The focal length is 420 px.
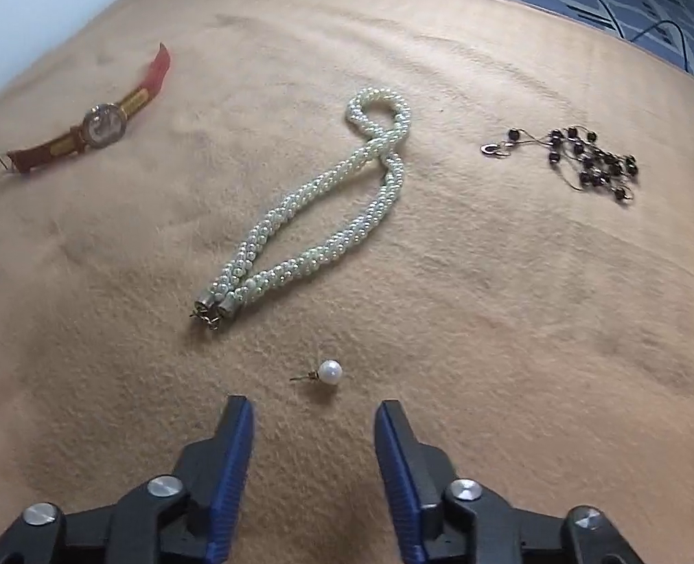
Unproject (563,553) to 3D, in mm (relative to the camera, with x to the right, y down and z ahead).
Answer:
(44, 52, 63)

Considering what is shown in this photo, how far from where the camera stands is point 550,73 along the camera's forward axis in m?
0.275

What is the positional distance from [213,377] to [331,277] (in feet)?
0.204

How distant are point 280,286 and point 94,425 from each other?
9.6 cm

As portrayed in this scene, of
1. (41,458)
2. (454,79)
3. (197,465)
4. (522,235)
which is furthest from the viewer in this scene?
(454,79)

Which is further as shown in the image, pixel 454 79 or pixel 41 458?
pixel 454 79

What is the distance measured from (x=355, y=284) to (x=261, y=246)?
1.79 inches

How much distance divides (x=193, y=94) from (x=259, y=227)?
0.150 metres

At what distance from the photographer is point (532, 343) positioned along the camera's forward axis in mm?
155

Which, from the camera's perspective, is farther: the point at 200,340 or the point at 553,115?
the point at 553,115

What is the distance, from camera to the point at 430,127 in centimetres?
23.0

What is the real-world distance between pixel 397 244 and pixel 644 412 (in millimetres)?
130

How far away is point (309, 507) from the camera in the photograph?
0.124 m

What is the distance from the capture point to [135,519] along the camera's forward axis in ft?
0.201

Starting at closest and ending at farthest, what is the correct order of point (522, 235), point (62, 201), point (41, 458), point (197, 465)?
point (197, 465) → point (41, 458) → point (522, 235) → point (62, 201)

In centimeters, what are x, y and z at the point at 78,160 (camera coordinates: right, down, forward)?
(-17.5, -8.3, 23.1)

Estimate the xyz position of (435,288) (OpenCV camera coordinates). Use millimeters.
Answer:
(36, 3, 170)

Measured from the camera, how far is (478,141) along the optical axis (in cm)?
22.3

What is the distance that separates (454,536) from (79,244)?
213mm

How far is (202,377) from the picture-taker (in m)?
0.150

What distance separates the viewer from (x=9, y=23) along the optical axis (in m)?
0.296

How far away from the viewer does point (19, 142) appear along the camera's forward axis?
0.824 ft
